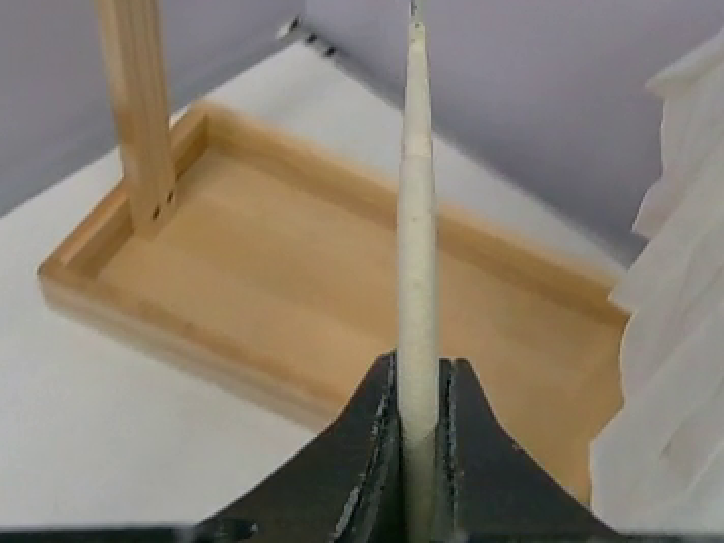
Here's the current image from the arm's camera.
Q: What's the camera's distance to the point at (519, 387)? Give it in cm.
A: I'd say 69.3 centimetres.
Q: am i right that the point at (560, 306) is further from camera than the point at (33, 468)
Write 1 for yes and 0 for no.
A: 1
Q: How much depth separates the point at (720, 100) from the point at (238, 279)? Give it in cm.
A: About 23.3 centimetres.
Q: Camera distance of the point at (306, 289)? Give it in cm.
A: It's about 72.7 centimetres away.
